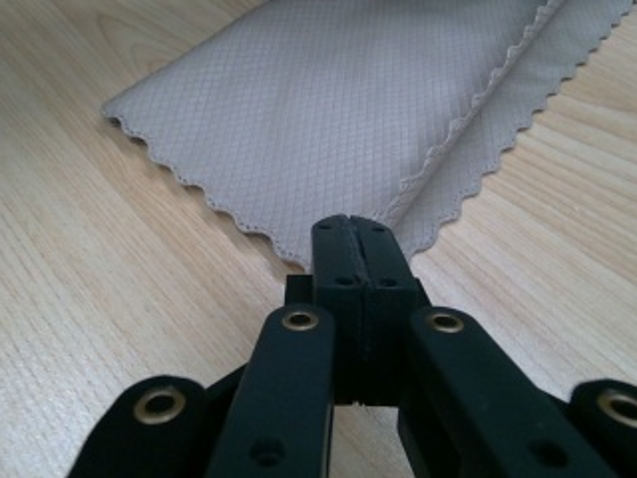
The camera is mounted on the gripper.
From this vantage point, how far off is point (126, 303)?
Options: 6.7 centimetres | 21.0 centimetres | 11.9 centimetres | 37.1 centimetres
11.9 centimetres
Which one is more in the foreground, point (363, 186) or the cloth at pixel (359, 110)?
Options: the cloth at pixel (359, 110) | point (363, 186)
point (363, 186)
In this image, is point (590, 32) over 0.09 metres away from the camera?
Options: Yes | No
Yes
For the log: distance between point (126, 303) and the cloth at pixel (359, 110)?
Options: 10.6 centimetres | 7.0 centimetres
10.6 centimetres
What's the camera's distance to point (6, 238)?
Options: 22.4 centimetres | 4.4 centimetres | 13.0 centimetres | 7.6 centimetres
13.0 centimetres
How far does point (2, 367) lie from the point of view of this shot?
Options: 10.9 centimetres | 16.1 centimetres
10.9 centimetres
